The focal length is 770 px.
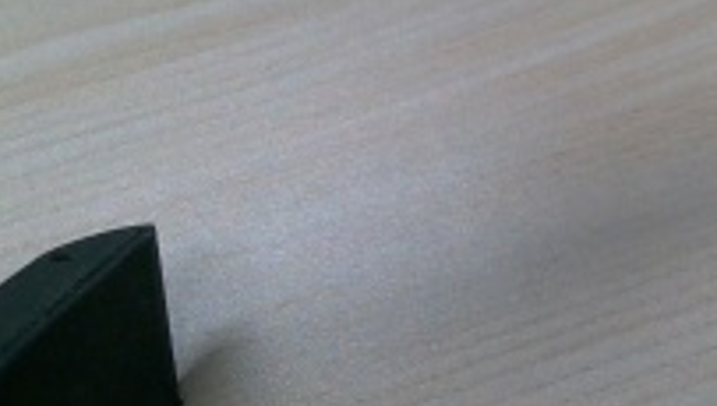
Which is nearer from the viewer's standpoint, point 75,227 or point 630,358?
point 630,358

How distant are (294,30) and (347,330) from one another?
0.052 metres

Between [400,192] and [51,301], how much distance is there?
0.052 meters

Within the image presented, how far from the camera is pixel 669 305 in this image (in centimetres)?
9.9

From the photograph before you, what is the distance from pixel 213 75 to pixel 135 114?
0.013m

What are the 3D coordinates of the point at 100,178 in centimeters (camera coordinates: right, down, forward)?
(-3.8, -0.4, 12.0)

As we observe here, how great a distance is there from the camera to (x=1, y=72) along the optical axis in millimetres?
131

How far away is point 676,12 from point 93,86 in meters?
0.094

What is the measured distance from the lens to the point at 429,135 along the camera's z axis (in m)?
0.115

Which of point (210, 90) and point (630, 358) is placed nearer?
point (630, 358)

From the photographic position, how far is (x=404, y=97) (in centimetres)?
11.9

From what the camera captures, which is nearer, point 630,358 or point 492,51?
point 630,358

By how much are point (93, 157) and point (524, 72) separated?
0.067 meters

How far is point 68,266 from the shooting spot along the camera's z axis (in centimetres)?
8.2

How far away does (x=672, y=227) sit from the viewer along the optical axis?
0.340 feet

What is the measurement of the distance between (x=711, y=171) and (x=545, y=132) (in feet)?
0.082

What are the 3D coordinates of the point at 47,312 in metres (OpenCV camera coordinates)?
(-0.028, 0.010, 0.073)

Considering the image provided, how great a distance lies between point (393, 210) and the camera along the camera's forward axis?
11.1 centimetres

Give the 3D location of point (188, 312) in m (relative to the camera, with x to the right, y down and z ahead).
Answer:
(-0.023, 0.015, 0.108)

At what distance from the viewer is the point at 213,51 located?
128 mm

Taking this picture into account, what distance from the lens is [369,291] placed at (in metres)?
0.106
